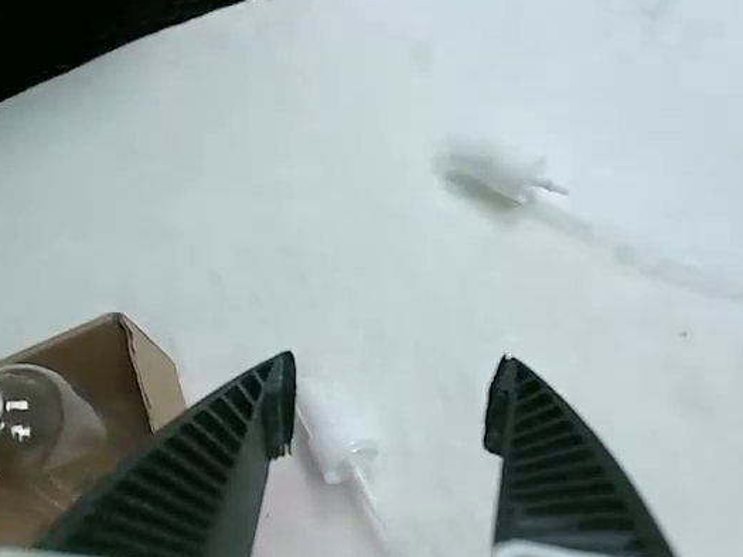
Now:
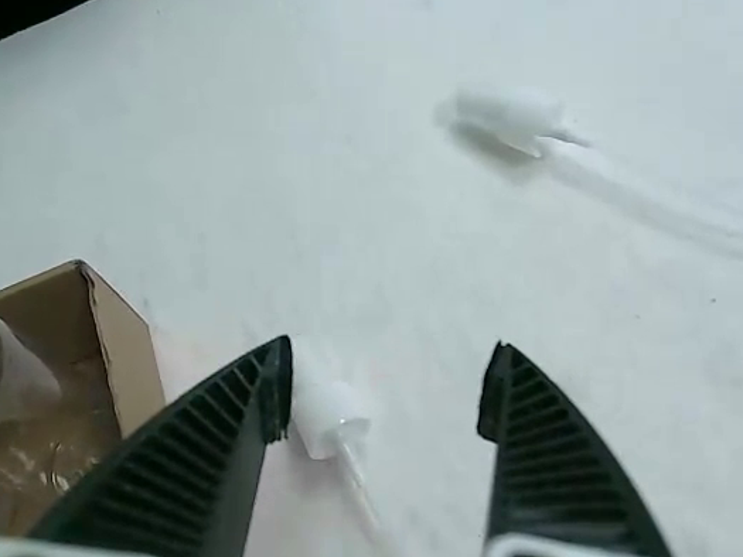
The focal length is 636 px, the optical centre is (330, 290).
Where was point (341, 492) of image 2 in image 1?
[354, 514]
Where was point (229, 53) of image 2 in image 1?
[237, 104]
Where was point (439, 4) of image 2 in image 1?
[430, 59]
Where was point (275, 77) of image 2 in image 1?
[280, 127]
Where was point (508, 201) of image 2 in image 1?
[498, 244]
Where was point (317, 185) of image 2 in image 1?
[323, 230]
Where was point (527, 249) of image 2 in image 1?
[516, 289]
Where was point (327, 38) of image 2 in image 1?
[328, 91]
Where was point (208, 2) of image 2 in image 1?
[215, 55]
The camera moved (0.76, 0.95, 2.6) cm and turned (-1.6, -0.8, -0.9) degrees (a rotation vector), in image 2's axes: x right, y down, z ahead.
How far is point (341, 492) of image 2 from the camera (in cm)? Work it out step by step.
In image 1: (354, 514)
Lens distortion: small
With the camera's turn undone = (354, 514) rotated by (1.6, 0.8, 0.9) degrees = (359, 495)
Parallax in x = 359 - 341 = 18 px
Pixels from centre = 359 - 330 = 29 px
Depth = (focal length * move right - pixels from centre * move ahead) / parallax = (636 * 0.76 - 29 * 2.6) / 18 = (483.36 - 75.4) / 18 = 407.96 / 18 = 22.7 cm
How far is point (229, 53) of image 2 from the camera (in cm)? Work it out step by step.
In image 1: (237, 104)
Lens distortion: small
With the camera's turn undone = (237, 104) rotated by (1.6, 0.8, 0.9) degrees = (248, 84)
Parallax in y = 84 - 53 = 31 px
Pixels from centre = 84 - 290 = -206 px
Depth = (focal length * move down - pixels from centre * move ahead) / parallax = (636 * 0.95 - (-206) * 2.6) / 31 = (604.2 - (-535.6)) / 31 = 1139.8 / 31 = 36.8 cm
